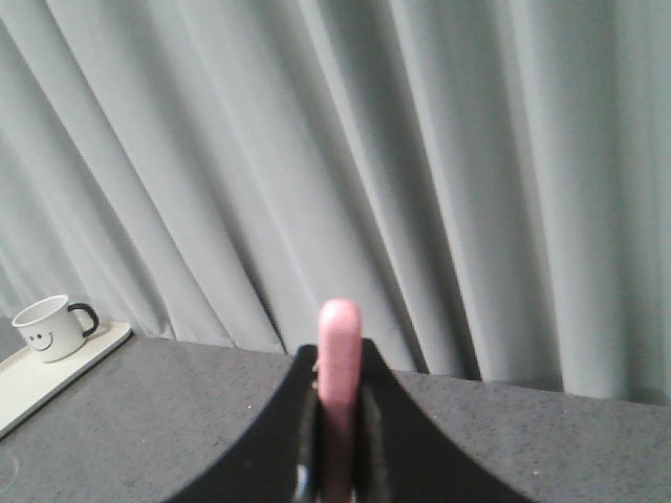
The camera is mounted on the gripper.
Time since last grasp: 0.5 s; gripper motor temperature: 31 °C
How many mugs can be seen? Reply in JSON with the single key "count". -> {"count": 1}
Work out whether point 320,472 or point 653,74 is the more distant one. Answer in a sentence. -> Ranking point 320,472 and point 653,74 by depth, the farther comes out as point 653,74.
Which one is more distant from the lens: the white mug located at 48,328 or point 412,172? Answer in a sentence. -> Seen from the camera, of the white mug located at 48,328 and point 412,172 the further one is the white mug located at 48,328.
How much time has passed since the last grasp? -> 0.5 seconds
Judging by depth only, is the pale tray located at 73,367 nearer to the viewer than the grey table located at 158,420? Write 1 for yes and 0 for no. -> 0
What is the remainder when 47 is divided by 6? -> The remainder is 5.
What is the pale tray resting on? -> The pale tray is resting on a dark grey speckled surface.
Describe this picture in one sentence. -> A pink-tipped, dark gripper reaches over a grey speckled surface in front of a pale grey curtain, with a white dark-handled mug on a pale tray at the left.
